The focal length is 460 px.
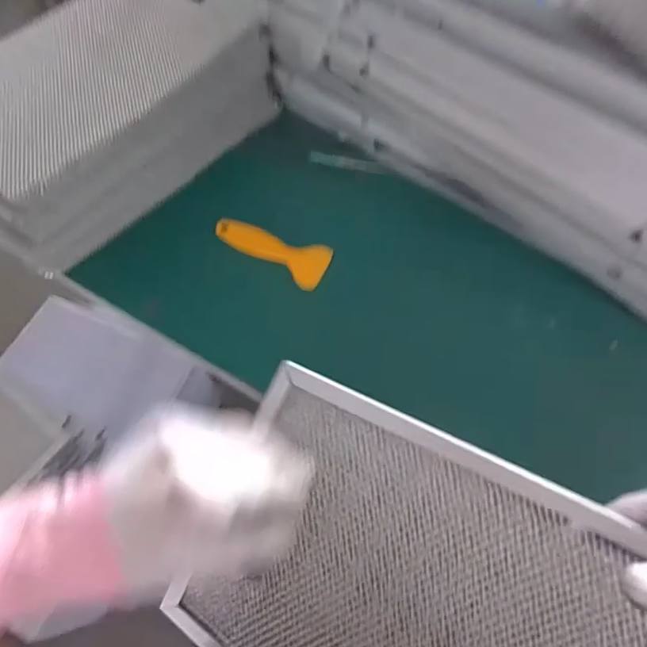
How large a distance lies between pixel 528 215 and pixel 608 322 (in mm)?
134

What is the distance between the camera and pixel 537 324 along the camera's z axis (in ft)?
1.54

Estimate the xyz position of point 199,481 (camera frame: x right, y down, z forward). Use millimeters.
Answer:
(-56, 71, 208)

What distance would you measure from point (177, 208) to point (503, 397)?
40.7cm

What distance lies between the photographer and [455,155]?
49.4 cm

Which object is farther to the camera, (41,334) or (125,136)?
(41,334)

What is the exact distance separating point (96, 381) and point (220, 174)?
0.63m

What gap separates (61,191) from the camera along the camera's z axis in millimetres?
446

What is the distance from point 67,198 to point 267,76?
0.904ft

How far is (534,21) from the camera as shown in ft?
1.44

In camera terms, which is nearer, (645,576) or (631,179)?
(645,576)

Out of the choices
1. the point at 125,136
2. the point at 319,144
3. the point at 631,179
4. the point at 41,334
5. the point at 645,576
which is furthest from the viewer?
the point at 41,334

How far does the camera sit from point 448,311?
49.2 cm

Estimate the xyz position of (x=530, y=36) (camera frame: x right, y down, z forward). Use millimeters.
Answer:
(200, -277, 444)

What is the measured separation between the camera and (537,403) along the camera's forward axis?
0.46 meters

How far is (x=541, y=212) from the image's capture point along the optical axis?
0.48 metres

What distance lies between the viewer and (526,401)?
1.531 feet

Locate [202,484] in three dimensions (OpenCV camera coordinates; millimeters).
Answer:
(-55, 73, 208)

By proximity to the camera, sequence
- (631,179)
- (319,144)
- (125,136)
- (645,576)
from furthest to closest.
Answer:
(319,144), (125,136), (631,179), (645,576)

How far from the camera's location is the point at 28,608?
206 millimetres

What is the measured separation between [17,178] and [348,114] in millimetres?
351

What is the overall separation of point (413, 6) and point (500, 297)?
32.3 centimetres

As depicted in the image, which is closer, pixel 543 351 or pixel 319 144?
pixel 543 351
